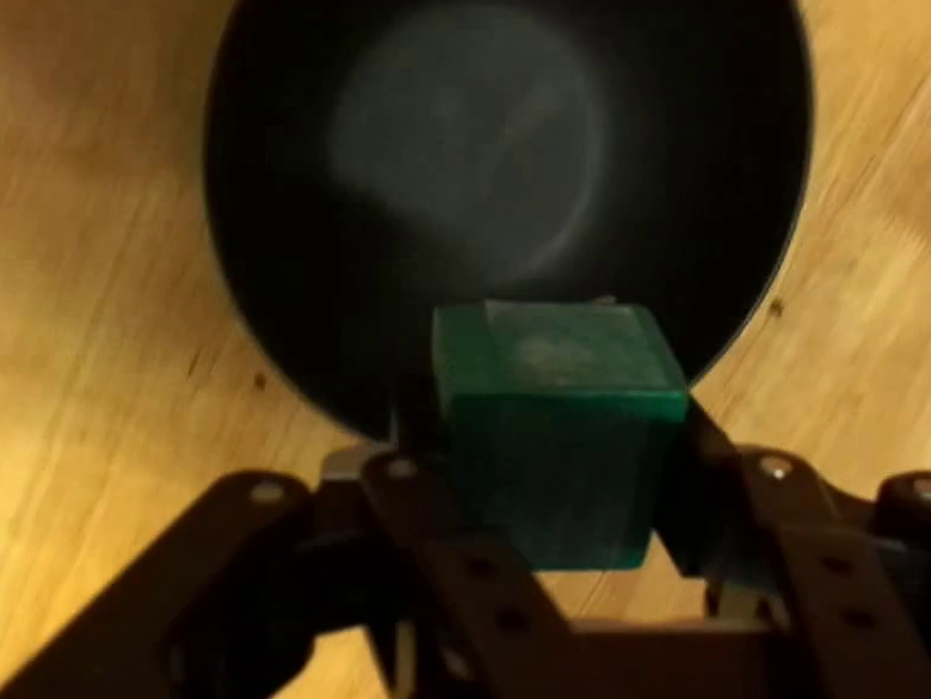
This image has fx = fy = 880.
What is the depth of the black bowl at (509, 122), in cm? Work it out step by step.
Physical size ≈ 17.7 cm
Edges: (207, 195), (800, 195)
Size in the image = 800 - 207 = 593 px
Distance = focal length * physical size / size in the image = 880 * 17.7 / 593 = 26.3 cm
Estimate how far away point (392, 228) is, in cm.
29.0
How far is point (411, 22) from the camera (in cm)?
27.3
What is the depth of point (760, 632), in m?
0.095
